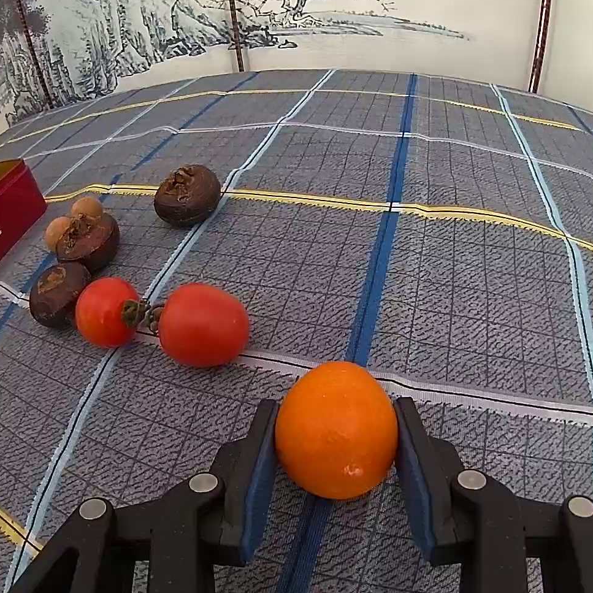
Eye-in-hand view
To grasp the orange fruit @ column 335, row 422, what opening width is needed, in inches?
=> Roughly 1.3 in.
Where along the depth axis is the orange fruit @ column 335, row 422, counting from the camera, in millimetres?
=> Looks like 94 mm.
